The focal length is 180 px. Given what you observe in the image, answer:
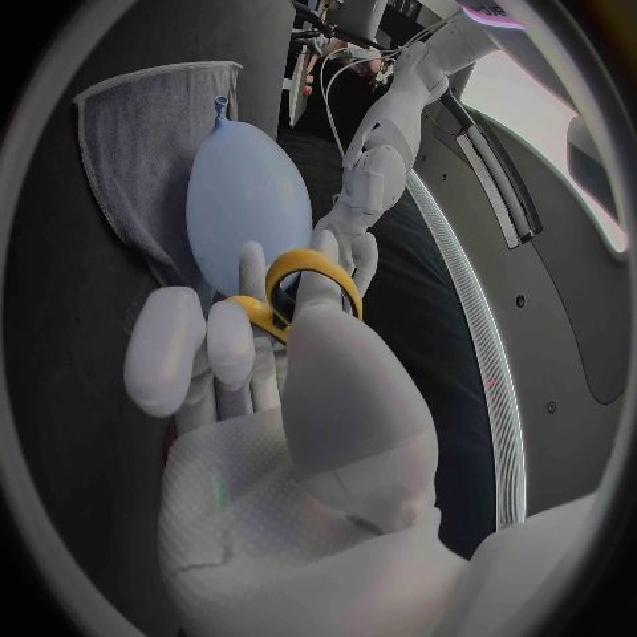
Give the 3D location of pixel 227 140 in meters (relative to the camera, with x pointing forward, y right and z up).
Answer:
(0.137, -0.090, 0.149)

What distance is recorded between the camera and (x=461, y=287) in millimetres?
1237

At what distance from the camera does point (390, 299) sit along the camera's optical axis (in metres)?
1.04

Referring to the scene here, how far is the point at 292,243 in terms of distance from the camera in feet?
0.65

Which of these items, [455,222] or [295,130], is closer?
[455,222]

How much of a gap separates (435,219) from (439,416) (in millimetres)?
1567

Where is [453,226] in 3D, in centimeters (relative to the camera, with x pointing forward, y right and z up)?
(131.9, 133.9, 70.9)

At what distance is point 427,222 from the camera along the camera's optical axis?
1.61 meters

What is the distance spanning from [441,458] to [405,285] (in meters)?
0.90

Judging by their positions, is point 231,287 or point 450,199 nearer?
point 231,287

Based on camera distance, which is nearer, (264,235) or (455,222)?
(264,235)

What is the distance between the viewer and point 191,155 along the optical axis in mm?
161

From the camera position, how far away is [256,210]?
16.3 centimetres

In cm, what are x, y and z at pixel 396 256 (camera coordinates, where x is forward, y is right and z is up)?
(122.8, 61.8, 37.0)

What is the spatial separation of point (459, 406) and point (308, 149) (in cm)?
235.0

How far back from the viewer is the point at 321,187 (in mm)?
1354

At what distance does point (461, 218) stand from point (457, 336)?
3.026 ft

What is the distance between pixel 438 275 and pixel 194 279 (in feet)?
5.50

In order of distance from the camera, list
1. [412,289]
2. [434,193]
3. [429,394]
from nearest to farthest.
1. [429,394]
2. [412,289]
3. [434,193]

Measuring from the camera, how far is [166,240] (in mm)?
161

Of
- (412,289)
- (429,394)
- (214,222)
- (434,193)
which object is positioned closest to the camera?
(214,222)

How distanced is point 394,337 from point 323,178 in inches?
49.58

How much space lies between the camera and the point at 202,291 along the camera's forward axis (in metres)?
0.28
